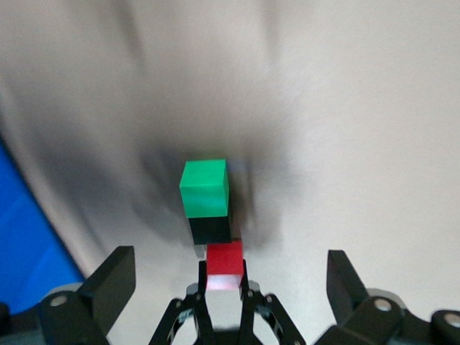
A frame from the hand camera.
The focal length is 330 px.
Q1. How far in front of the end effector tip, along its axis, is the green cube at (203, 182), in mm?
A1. 75

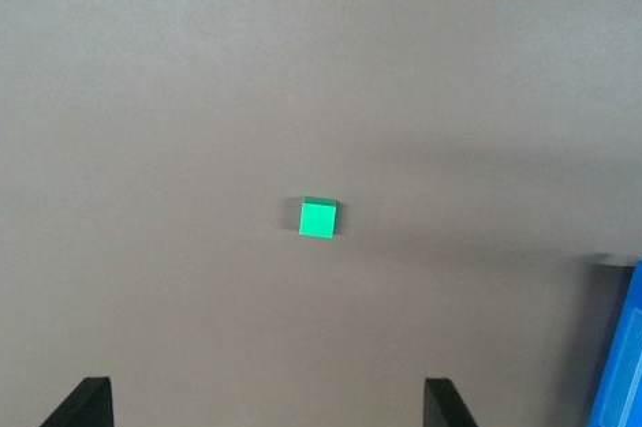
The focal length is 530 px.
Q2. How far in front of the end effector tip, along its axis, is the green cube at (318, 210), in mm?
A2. 396

